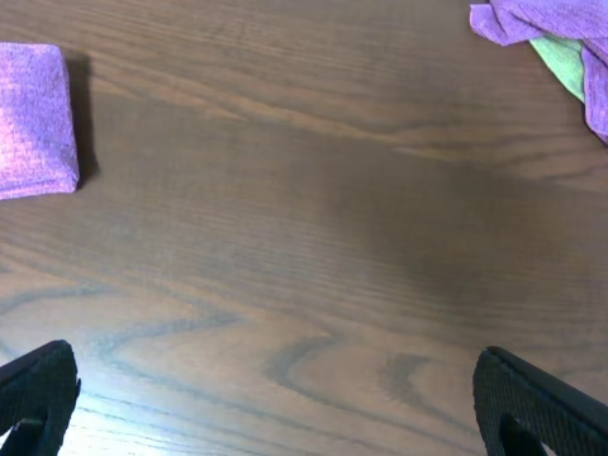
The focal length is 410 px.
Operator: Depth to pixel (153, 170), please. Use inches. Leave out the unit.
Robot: 14.0
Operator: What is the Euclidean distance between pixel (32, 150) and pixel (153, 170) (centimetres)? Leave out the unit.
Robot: 9.6
